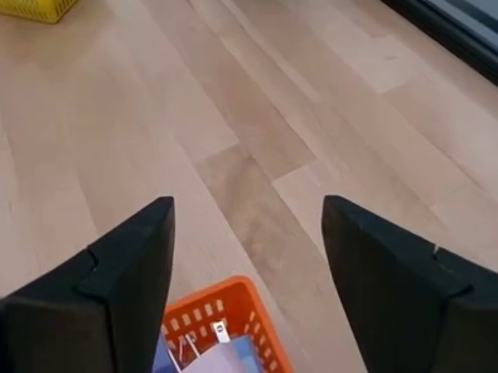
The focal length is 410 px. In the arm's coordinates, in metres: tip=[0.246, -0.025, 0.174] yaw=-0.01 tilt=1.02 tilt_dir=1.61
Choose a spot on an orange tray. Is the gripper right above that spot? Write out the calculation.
Orange tray: at (226, 303)
Where the gripper would land: (256, 338)
Offset right in the image ~ -0.017 m
Offset up in the image ~ 0.021 m
Image right, in the arm's axes = (cos(yaw), sin(yaw)) = (cos(-0.01), sin(-0.01)) = (1.000, -0.010)
Image up, in the arm's axes = (-sin(yaw), cos(yaw)) = (0.010, 1.000)
Move = offset right * image right + offset up * image up = -0.017 * (1.000, -0.010) + 0.021 * (0.010, 1.000) = (-0.017, 0.021) m
Goal = tip + move = (0.246, -0.025) + (-0.017, 0.021) = (0.229, -0.004) m
Distance to move = sqrt((-0.017)**2 + 0.021**2) = 0.027 m
Lined up (within 0.02 m)? 0.027 >= 0.02, so no
